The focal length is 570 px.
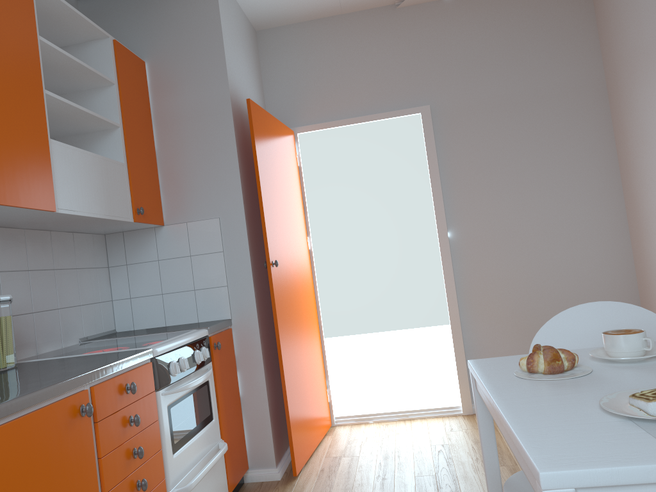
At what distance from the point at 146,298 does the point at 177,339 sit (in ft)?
2.86

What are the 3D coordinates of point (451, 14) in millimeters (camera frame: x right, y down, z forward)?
(943, -1515, 3818)

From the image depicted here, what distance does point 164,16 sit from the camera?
3.16 meters

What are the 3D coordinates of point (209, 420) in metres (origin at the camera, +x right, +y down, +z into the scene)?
(-0.45, 0.81, 2.55)

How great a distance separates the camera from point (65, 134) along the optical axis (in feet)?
9.14

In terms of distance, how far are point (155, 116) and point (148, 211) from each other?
0.58 metres

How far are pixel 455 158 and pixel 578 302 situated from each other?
122 cm

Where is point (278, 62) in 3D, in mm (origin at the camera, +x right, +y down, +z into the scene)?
(-225, -1247, 3995)

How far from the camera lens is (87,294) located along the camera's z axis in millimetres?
2925

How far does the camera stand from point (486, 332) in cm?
372

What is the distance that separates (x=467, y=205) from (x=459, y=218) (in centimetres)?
10

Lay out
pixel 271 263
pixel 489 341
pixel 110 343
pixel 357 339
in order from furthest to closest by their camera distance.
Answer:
pixel 357 339 → pixel 489 341 → pixel 271 263 → pixel 110 343

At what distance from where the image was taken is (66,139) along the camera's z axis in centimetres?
282

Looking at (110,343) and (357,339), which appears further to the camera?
(357,339)

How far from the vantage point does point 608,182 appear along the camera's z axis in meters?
3.63

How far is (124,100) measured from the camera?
2839 mm

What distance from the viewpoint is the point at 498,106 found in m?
3.75

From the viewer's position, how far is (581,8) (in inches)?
145

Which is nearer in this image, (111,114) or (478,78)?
(111,114)

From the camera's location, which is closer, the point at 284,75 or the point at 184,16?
the point at 184,16

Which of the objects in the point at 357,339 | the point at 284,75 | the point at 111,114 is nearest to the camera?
the point at 111,114

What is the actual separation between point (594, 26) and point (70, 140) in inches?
129

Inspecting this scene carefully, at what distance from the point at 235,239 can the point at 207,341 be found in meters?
0.64
